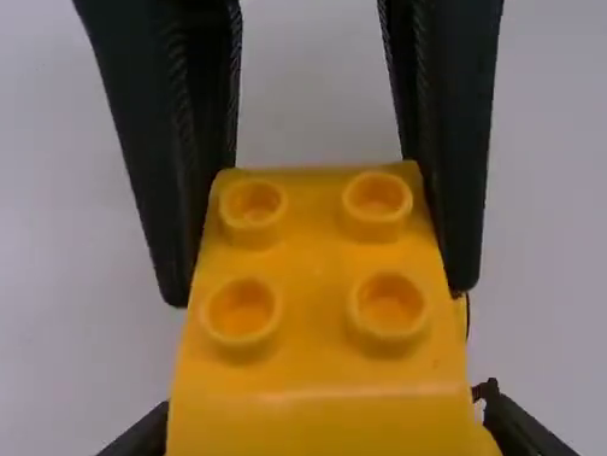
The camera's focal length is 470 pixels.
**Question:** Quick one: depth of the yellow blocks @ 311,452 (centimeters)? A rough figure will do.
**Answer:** 5cm.

